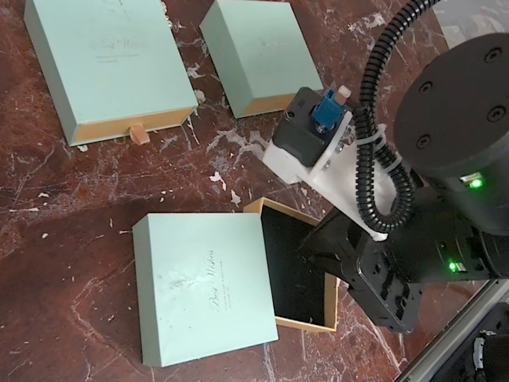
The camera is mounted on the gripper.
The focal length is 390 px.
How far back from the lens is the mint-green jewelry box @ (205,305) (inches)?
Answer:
10.5 inches.
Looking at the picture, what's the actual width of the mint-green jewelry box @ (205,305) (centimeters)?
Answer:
9.5 centimeters.
